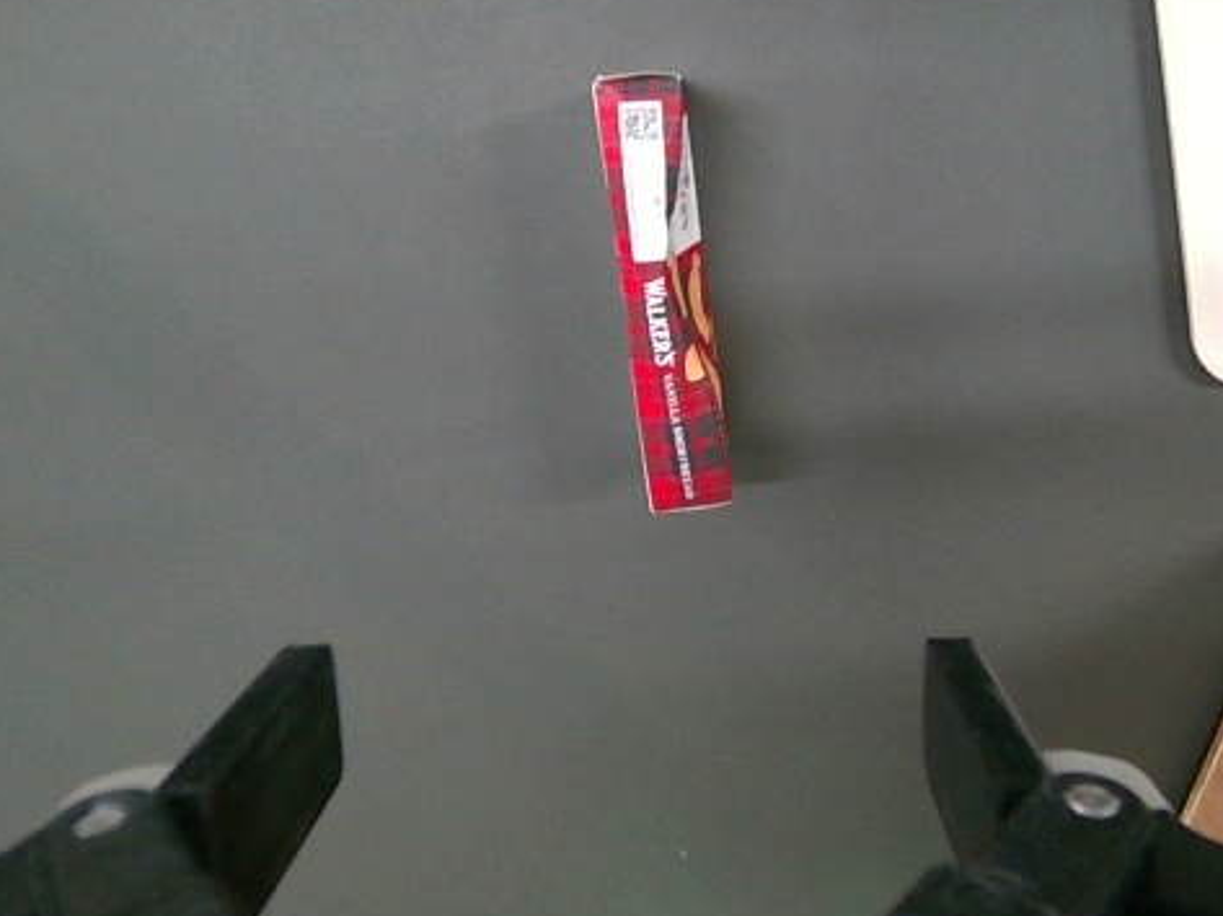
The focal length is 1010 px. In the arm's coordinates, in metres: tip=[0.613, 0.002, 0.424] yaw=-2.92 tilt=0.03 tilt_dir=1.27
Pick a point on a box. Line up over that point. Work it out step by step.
Box: at (668, 291)
Where the gripper would land: (678, 308)
Error right in the picture ≈ -0.004 m
Error up in the picture ≈ 0.008 m
Picture right, in the arm's axes = (cos(yaw), sin(yaw)) = (cos(-2.92), sin(-2.92)) = (-0.976, -0.220)
Picture up, in the arm's axes = (-sin(yaw), cos(yaw)) = (0.220, -0.976)
Move = error right * picture right + error up * picture up = -0.004 * (-0.976, -0.220) + 0.008 * (0.220, -0.976) = (0.006, -0.007) m
New position = tip + move = (0.613, 0.002) + (0.006, -0.007) = (0.619, -0.005) m
Distance to move = sqrt(0.006^2 + (-0.007)^2) = 0.009 m
Lined up already (within 0.02 m)? 0.009 < 0.02, so yes
